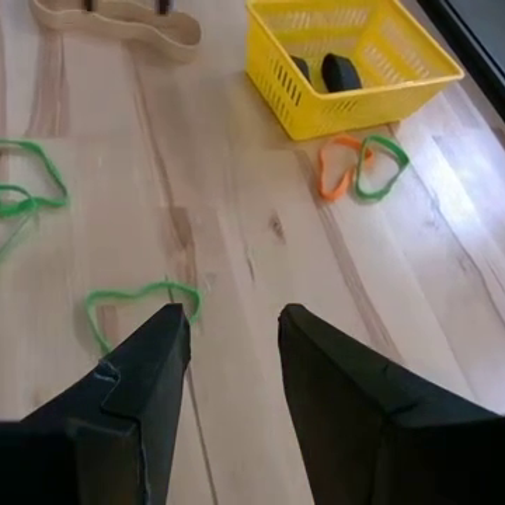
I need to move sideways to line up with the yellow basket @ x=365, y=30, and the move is 0.144 m to the right.
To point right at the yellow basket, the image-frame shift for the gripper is up.
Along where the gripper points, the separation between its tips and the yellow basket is 0.367 m.
